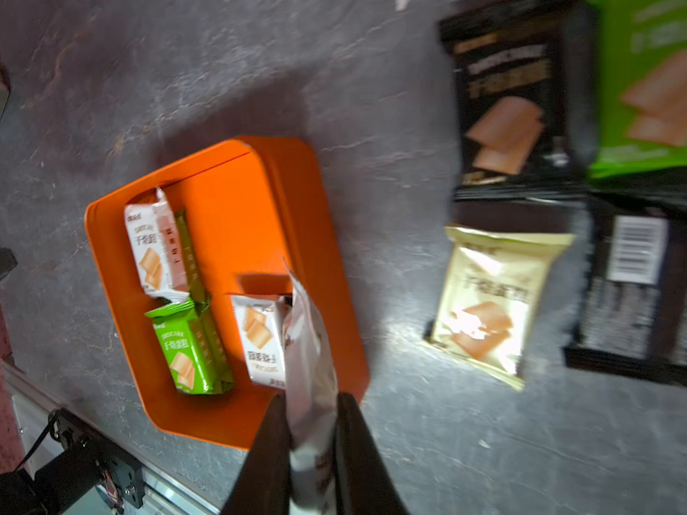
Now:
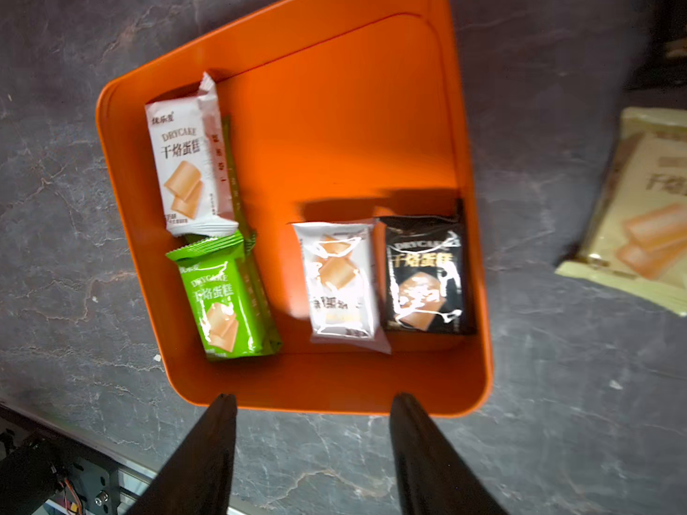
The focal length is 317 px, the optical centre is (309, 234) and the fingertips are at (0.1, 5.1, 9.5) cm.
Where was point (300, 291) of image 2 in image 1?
[240, 344]
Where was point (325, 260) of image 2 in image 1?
[250, 324]
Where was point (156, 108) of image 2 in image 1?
[130, 209]
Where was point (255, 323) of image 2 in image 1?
[206, 369]
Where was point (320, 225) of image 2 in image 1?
[243, 298]
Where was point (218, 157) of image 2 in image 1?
[172, 245]
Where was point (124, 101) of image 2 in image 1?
[107, 208]
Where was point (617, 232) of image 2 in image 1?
[449, 321]
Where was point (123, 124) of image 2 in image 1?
[107, 222]
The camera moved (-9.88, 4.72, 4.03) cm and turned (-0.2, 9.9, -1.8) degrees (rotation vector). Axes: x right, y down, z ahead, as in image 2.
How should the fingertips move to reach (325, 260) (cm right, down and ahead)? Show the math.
Same point in image 1: (250, 324)
Lens distortion: small
With the camera's turn undone = (250, 324) rotated by (0.2, -9.9, 1.8) degrees = (188, 324)
Parallax in x = 188 - 325 = -137 px
Pixels from centre = 188 - 309 = -121 px
Depth = (focal length * move right - pixels from centre * move ahead) / parallax = (317 * (-9.88) - (-121) * 4.03) / (-137) = (-3131.96 - (-487.63)) / (-137) = -2644.33 / (-137) = 19.3 cm
Right of the camera = (x - centre x) * depth / focal length = (325 - 309) * 19.3 / 317 = 1.0 cm
Down from the camera = (y - centre y) * depth / focal length = (260 - 234) * 19.3 / 317 = 1.6 cm
Offset = (right, down, depth) - fingertips = (1.0, 1.6, 19.3) - (0.1, 5.1, 9.5) = (0.9, -3.5, 9.8) cm
Between the fingers? no
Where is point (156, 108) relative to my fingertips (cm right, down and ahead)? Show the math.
Same point in image 1: (130, 209)
Lens distortion: small
With the camera's turn undone = (130, 209) rotated by (0.2, -9.9, 1.8) degrees = (50, 197)
Parallax in x = 50 - 156 = -106 px
Pixels from centre = 50 - 309 = -259 px
Depth = (focal length * move right - pixels from centre * move ahead) / parallax = (317 * (-9.88) - (-259) * 4.03) / (-106) = (-3131.96 - (-1043.77)) / (-106) = -2088.19 / (-106) = 19.7 cm
Right of the camera ~ -9.5 cm
Down from the camera ~ -7.3 cm
Offset = (right, down, depth) - fingertips = (-9.5, -7.3, 19.7) - (0.1, 5.1, 9.5) = (-9.6, -12.4, 10.2) cm
Between the fingers? no
